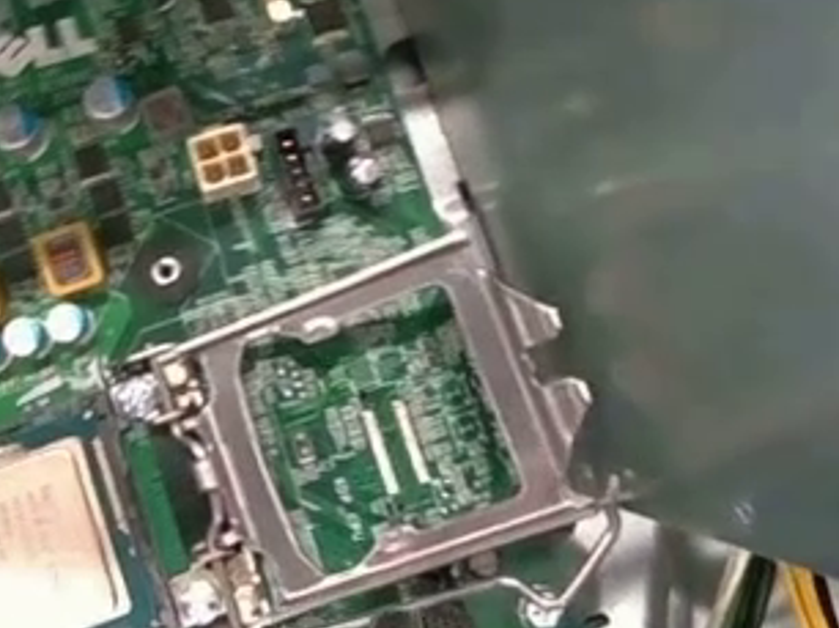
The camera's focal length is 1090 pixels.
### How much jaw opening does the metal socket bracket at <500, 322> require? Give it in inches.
I'd put it at 2.3 in.

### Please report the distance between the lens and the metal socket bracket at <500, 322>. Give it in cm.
Depth: 17.2 cm.

